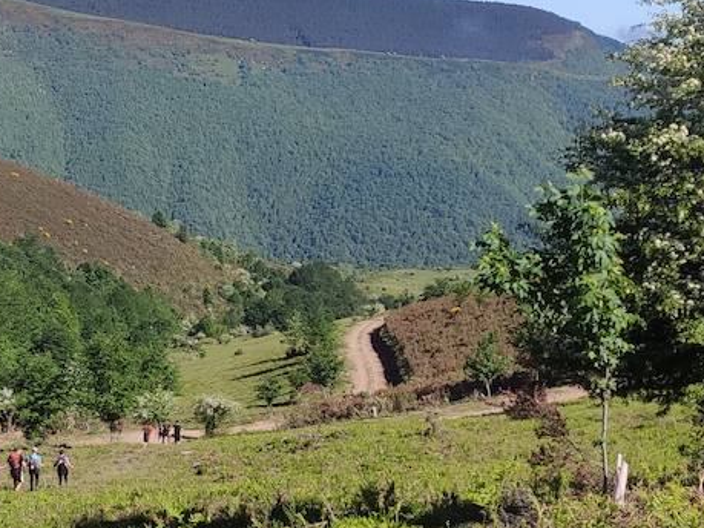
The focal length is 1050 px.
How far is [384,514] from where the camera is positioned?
11247 millimetres

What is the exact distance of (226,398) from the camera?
74.9 m

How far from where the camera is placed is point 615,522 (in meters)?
9.18

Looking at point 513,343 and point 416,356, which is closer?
point 513,343

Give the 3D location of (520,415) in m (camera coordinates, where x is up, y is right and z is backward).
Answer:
(-5.74, 6.03, -40.84)

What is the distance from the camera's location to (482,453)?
3368 cm

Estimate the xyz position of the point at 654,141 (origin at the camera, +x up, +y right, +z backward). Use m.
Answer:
(1.66, 4.09, -16.01)

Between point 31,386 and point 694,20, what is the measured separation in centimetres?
5287

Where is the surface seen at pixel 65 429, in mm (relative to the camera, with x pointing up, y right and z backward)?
(-10583, -18398, -64577)

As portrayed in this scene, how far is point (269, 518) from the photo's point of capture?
12.4 m

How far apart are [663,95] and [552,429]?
11036mm

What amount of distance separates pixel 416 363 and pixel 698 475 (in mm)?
68240

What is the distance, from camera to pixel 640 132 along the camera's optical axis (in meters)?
18.1

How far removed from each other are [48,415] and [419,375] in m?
26.9

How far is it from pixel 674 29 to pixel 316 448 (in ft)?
70.4

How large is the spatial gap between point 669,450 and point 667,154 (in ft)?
49.1

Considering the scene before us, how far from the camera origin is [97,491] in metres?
22.8

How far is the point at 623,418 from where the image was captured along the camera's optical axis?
135 feet

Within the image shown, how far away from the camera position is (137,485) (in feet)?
89.8
